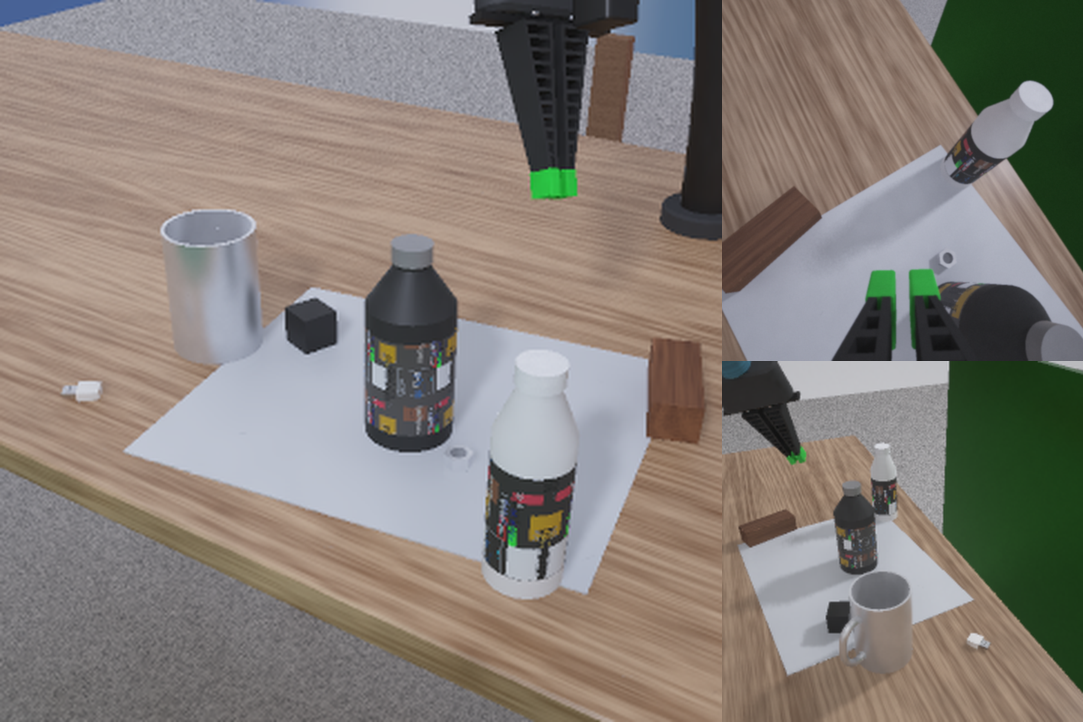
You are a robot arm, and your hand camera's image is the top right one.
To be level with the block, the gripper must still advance 130 millimeters.
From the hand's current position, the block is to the left.
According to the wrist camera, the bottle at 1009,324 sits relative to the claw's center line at 50 millimeters down.
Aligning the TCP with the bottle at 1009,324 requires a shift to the right.
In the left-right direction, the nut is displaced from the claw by 59 millimeters to the right.
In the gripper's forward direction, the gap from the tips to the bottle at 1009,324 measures 49 millimeters.
